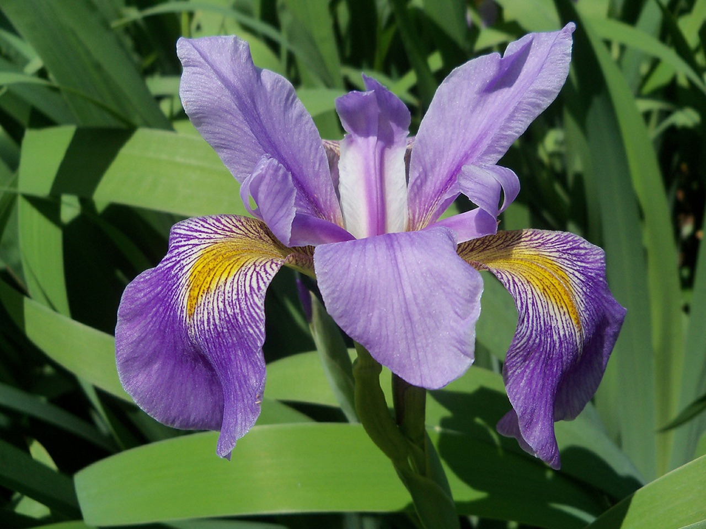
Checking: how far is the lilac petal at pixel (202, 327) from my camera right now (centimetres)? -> 18.0 cm.
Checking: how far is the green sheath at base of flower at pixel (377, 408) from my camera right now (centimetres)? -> 19.0 cm.
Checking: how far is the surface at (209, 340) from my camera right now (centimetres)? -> 17.9 cm.
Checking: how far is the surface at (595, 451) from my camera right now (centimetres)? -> 24.2 cm.
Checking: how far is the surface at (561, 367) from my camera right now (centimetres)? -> 18.1 cm.
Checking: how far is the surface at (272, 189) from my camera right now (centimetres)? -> 18.1 cm.
